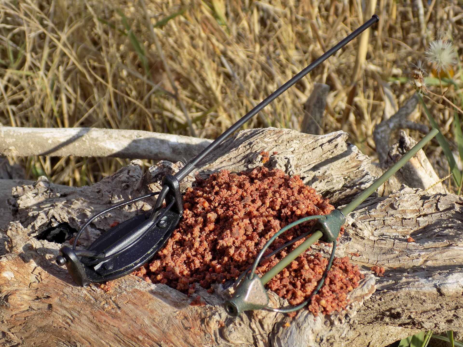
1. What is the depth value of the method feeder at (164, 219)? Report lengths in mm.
~223 mm
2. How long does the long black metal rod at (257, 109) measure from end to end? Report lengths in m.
~0.131 m
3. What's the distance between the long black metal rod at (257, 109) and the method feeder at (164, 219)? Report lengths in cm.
~6.2 cm
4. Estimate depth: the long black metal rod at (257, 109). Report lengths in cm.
~23.6 cm
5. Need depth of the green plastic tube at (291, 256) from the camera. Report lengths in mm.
~195 mm
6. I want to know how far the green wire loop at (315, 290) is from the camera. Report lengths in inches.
~7.8 in
